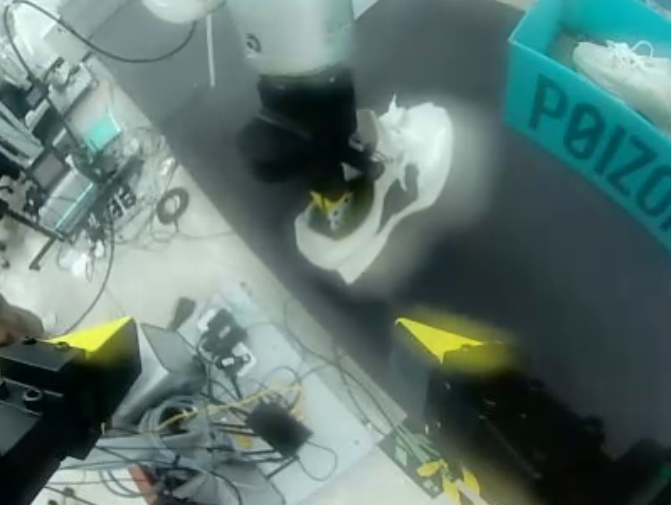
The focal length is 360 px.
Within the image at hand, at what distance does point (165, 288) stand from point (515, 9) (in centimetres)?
163.1

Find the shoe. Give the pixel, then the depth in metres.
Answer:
(402, 164), 0.430 metres

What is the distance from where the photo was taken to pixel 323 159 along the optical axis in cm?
32.2

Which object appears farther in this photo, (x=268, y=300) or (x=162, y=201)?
(x=162, y=201)

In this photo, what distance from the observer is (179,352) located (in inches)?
44.06

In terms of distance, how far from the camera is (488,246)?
441mm

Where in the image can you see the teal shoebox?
[618,125]

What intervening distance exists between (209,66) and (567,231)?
82.4 centimetres

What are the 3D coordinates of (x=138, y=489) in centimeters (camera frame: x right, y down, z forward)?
(-73.0, 103.5, 107.2)

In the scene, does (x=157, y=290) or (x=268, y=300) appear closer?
(x=268, y=300)

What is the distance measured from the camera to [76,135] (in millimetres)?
1888

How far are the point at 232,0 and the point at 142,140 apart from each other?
2080 mm

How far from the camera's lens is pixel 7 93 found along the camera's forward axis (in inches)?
85.68

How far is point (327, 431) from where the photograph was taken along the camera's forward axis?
1.02 meters

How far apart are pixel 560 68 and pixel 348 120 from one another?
0.27 metres

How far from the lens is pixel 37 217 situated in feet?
4.98

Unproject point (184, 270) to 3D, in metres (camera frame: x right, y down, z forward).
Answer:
(-0.668, 0.092, 1.485)

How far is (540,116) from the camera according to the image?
40.9 centimetres

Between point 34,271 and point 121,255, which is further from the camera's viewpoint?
point 34,271
